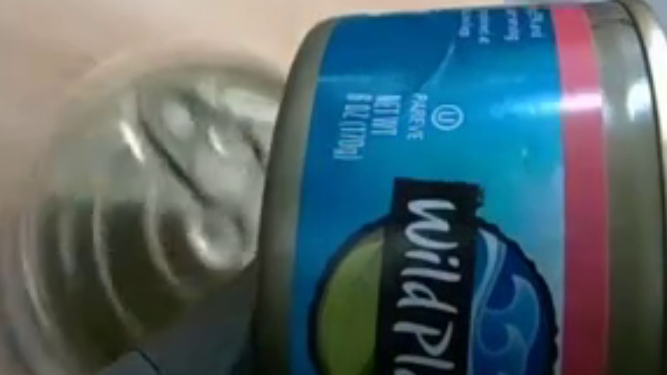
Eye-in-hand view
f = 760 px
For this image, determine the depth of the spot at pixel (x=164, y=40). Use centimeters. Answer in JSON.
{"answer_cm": 21.9}

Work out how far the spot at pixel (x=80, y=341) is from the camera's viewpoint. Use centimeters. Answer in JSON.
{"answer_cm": 16.2}

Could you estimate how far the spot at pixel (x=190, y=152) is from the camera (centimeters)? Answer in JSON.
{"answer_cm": 16.7}

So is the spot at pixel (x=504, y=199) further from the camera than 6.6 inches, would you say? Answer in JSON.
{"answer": false}

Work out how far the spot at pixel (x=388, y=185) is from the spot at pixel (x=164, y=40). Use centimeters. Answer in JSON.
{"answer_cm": 15.7}

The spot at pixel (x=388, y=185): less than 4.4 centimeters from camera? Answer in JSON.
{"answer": false}

